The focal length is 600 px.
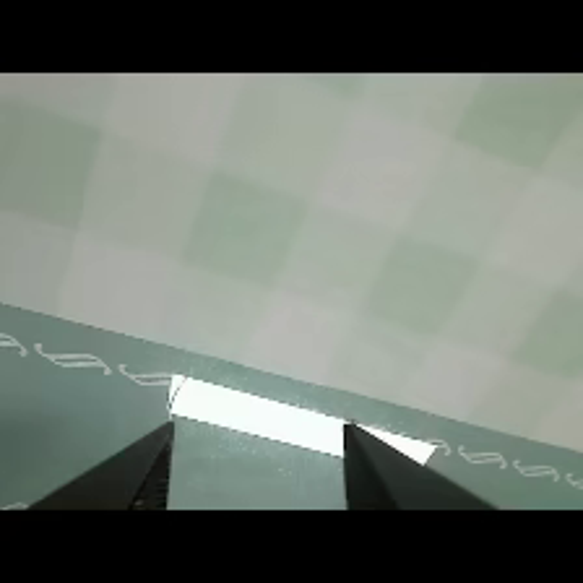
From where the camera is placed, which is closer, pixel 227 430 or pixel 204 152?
pixel 204 152

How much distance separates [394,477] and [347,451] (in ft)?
0.123

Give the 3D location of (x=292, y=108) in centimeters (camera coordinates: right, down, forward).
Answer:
(1.4, -7.7, 21.4)

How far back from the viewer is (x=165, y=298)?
0.254 m

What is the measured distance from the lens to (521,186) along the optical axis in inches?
9.39

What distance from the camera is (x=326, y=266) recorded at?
0.252 metres

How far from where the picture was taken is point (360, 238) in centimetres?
24.5

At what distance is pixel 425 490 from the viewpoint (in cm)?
14.2

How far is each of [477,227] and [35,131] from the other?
0.176 metres

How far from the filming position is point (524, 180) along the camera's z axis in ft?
0.778

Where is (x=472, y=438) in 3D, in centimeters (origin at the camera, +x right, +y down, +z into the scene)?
(11.9, 6.2, 32.3)

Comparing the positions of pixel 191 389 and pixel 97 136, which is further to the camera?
pixel 191 389

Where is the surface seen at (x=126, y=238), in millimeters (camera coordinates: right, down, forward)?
(-50, -34, 237)

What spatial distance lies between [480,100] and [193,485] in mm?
231

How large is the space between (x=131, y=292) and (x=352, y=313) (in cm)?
9.7

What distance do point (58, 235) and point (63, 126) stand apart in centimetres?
4.3

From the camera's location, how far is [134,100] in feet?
0.681

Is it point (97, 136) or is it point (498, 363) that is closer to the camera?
point (97, 136)

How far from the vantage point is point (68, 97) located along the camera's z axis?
205 millimetres

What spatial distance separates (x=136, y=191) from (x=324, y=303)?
93 millimetres

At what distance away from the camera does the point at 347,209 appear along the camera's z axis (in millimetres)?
237
